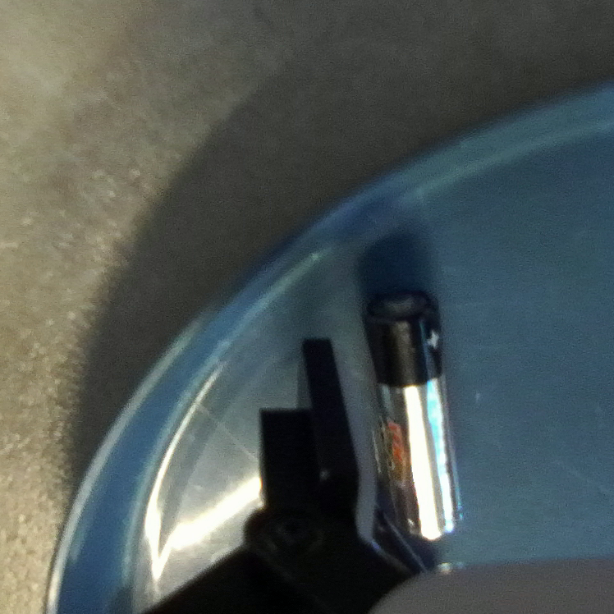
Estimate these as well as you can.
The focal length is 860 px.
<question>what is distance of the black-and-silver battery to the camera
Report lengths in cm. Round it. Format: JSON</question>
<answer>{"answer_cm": 17}</answer>
